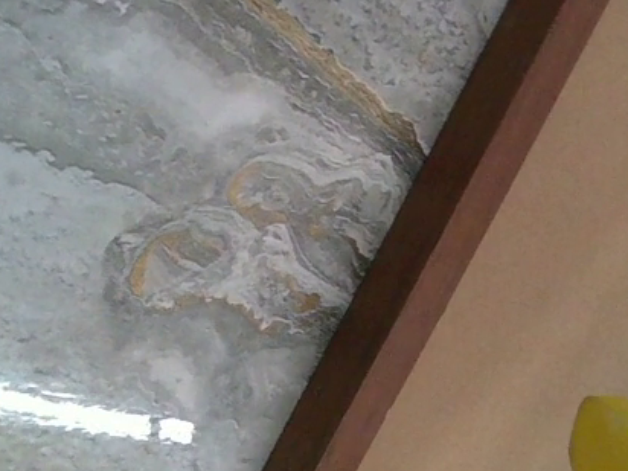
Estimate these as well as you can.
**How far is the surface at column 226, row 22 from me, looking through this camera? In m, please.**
0.110

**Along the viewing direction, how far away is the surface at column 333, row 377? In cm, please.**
15.4

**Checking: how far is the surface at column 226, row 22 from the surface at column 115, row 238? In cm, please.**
4.7

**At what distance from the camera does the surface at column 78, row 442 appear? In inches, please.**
5.0

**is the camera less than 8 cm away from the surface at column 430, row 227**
No.

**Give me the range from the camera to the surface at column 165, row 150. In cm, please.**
11.3

